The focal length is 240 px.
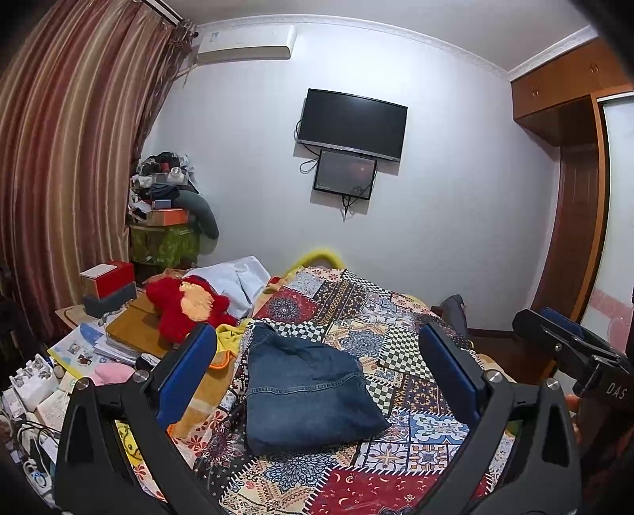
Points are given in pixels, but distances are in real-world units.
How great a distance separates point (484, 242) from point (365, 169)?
1.175 m

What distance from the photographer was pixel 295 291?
2.994 ft

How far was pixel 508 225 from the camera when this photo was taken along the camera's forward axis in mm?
1636

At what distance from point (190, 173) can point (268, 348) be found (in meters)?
1.757

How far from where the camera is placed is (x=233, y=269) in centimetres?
113.7

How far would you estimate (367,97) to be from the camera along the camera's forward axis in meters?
1.479

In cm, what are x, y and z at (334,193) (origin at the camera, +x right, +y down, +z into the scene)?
(11.5, -43.3, 166.3)

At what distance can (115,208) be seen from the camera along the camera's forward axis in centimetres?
126.2

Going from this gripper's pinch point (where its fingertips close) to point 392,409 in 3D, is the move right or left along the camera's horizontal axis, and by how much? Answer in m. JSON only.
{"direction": "right", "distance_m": 0.156}

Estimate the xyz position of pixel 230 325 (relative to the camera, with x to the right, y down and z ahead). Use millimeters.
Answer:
(-284, 227, 740)

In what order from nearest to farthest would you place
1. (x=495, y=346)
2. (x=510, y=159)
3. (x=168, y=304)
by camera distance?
(x=168, y=304) → (x=510, y=159) → (x=495, y=346)

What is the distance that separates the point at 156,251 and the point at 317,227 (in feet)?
3.886

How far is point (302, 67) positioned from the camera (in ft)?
4.901

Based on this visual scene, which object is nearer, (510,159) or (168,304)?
(168,304)

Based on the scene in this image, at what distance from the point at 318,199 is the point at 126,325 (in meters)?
1.461

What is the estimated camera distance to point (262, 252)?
1.863m

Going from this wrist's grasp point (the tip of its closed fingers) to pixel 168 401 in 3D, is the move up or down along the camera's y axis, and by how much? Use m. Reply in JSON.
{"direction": "down", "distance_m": 0.020}

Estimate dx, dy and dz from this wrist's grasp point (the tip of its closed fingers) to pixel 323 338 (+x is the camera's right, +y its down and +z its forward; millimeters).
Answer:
(17, 200, 537)

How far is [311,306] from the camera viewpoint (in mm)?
868

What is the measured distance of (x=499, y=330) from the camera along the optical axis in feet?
6.114

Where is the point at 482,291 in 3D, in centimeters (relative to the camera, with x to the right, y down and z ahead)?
(146.2, 31.8, 179.2)

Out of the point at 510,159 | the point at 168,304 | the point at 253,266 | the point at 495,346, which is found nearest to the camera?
the point at 168,304

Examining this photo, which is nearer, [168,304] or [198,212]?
[168,304]

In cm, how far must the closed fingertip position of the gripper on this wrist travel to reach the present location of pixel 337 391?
33.9

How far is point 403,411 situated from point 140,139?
2.376 metres

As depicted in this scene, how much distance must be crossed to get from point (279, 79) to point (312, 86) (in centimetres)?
27.2
